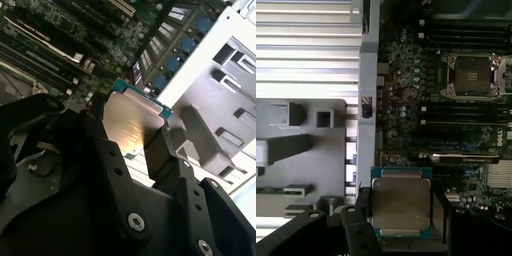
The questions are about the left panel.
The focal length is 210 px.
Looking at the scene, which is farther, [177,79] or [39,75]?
[39,75]

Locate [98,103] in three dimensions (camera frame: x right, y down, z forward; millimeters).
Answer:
(-18, -16, 133)

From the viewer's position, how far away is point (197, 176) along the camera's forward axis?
47.5 centimetres

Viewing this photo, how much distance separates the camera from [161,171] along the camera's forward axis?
0.126 meters

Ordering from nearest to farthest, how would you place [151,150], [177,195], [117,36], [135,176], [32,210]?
1. [32,210]
2. [177,195]
3. [151,150]
4. [117,36]
5. [135,176]

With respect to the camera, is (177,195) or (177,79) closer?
(177,195)

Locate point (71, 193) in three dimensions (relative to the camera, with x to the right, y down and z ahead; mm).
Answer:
(-19, 22, 72)

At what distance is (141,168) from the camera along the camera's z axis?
459 mm

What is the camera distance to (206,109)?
380mm

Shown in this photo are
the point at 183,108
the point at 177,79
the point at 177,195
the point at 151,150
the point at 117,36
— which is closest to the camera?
the point at 177,195

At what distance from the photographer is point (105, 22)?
0.934ft

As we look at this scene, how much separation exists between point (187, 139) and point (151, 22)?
19.6 centimetres

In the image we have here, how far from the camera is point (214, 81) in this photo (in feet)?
1.159

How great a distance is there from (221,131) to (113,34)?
0.261 meters

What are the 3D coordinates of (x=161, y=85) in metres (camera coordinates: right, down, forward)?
(0.032, -0.041, 0.207)

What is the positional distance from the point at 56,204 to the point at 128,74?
264 mm

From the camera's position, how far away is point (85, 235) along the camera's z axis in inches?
2.41

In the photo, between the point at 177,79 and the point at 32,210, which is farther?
the point at 177,79

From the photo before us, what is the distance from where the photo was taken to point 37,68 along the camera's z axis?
1.029ft

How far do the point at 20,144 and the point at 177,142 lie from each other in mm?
327

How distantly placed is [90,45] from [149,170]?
22.8cm

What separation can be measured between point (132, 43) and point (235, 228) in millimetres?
269

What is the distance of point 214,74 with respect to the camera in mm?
346
